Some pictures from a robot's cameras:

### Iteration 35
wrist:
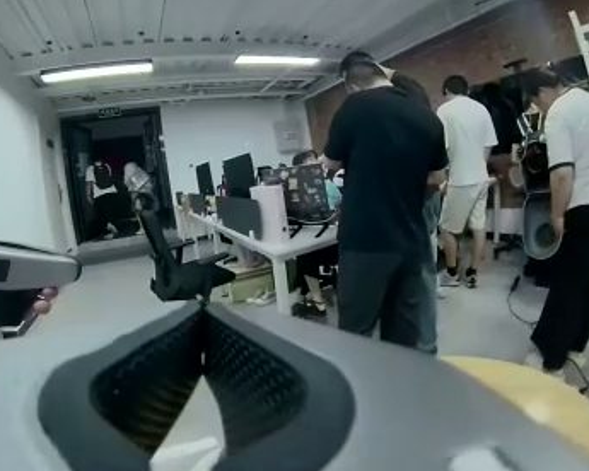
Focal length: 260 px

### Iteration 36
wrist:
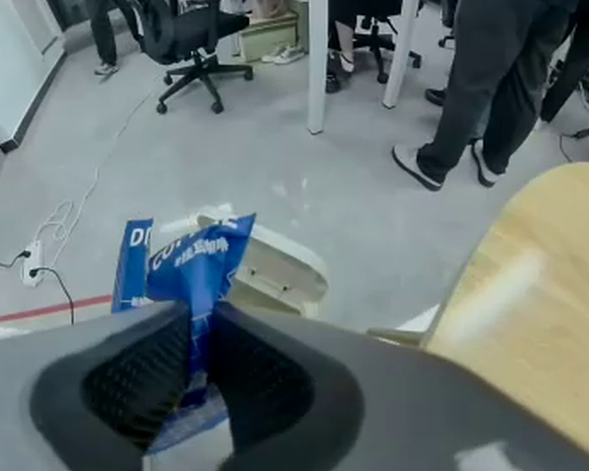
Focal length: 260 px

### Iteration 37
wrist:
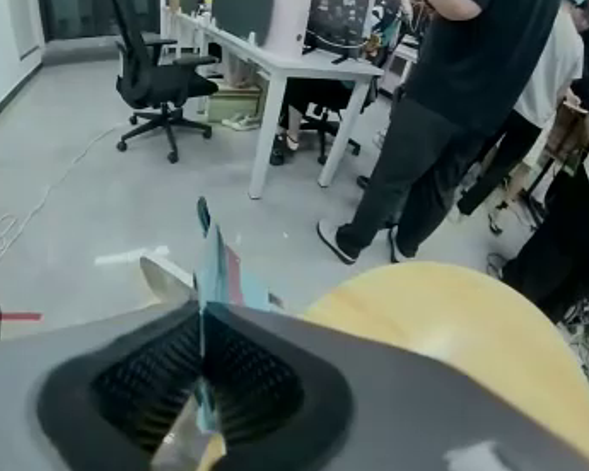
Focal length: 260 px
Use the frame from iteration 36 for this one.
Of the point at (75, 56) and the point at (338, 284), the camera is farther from the point at (75, 56).
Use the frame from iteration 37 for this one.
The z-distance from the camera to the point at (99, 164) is 4.0 ft.
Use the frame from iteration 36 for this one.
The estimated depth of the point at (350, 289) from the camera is 3.0 ft.
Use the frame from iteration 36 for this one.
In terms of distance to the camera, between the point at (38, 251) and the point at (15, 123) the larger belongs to the point at (15, 123).
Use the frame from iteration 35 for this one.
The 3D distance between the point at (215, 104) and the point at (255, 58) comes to 6.1 ft.
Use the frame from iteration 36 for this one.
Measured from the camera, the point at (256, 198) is 3.4 ft away.
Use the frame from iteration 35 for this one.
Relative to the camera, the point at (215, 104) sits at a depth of 13.5 ft.
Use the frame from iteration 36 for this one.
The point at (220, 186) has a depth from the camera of 3.5 ft.
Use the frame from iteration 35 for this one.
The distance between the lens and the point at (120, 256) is 11.8 ft.
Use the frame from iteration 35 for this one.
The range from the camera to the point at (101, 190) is 11.4 ft.
